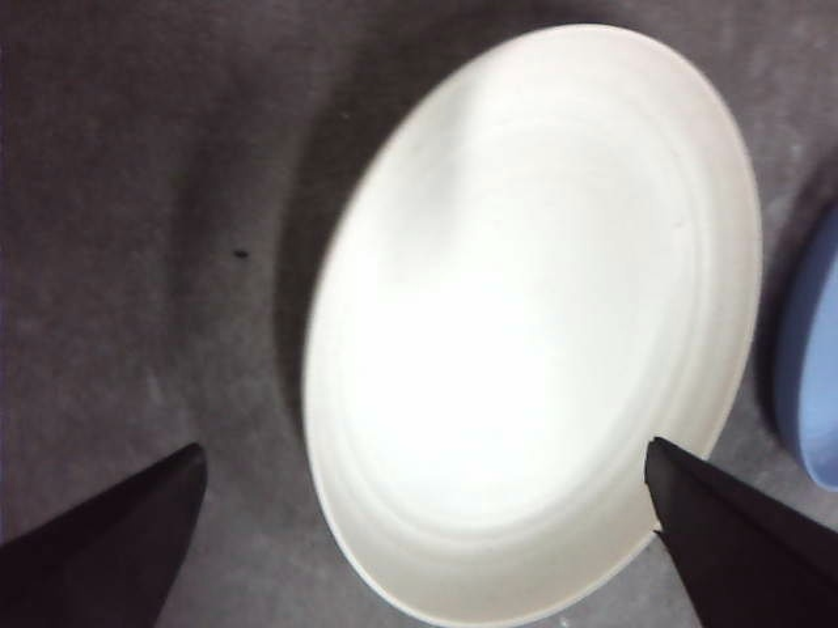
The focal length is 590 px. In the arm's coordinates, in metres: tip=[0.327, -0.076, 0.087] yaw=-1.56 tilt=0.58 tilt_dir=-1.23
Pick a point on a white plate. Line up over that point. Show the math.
White plate: pixel (537, 300)
Spot straight below the gripper: (336, 394)
Error right in the picture ~ 0.089 m
Error up in the picture ~ 0.016 m
Picture right, in the arm's axes = (cos(yaw), sin(yaw)) = (cos(-1.56), sin(-1.56)) = (0.011, -1.000)
Picture up, in the arm's axes = (-sin(yaw), cos(yaw)) = (1.000, 0.011)
Move = error right * picture right + error up * picture up = 0.089 * (0.011, -1.000) + 0.016 * (1.000, 0.011) = (0.017, -0.089) m
New position = tip + move = (0.327, -0.076) + (0.017, -0.089) = (0.344, -0.165) m
Length of the move = sqrt(0.017**2 + (-0.089)**2) = 0.091 m
Lined up already (within 0.02 m)? 0.091 >= 0.02, so no
